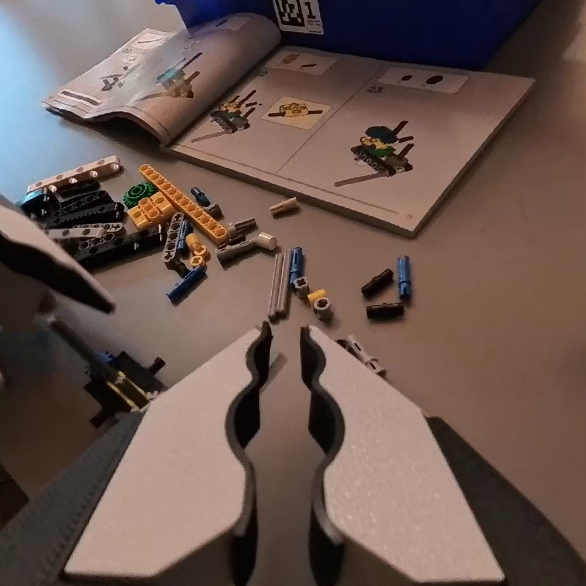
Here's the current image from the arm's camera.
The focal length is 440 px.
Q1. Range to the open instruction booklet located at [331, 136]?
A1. 287 mm.

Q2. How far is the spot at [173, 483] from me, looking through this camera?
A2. 73 mm.

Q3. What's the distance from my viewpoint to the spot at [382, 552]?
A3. 61 mm.

